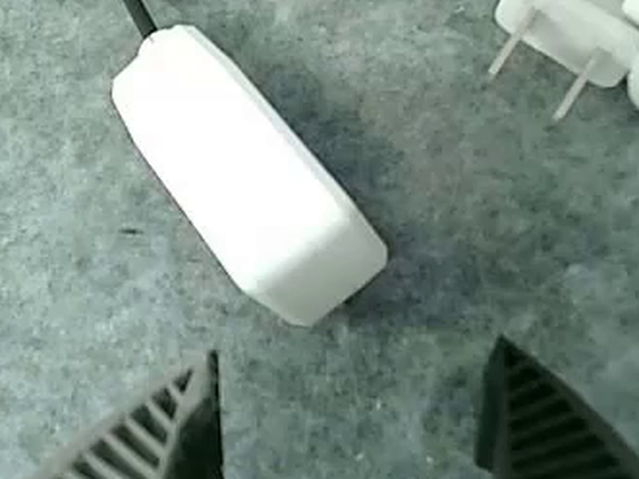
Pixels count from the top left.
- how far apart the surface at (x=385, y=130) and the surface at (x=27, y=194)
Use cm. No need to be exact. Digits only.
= 7
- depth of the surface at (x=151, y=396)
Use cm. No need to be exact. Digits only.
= 11
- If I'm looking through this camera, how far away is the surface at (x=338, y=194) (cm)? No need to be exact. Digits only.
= 13
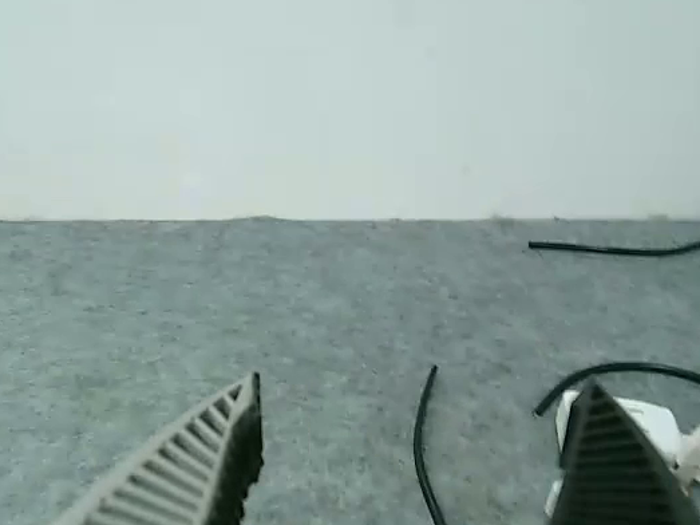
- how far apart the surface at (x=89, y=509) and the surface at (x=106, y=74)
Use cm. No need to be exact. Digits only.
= 41
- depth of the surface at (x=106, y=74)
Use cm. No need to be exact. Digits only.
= 43
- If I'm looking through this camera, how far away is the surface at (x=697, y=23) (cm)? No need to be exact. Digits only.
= 41
